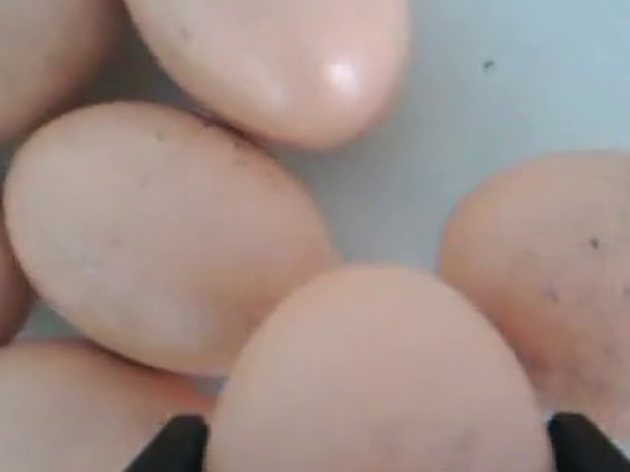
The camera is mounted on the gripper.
Input: Tell me the distance from the camera to pixel (329,146).
Output: 14.5 cm.
Input: Tell me the distance from the camera to pixel (162,245).
Output: 13.6 cm.
Input: Tell me the distance from the camera to pixel (385,322).
Output: 9.7 cm.
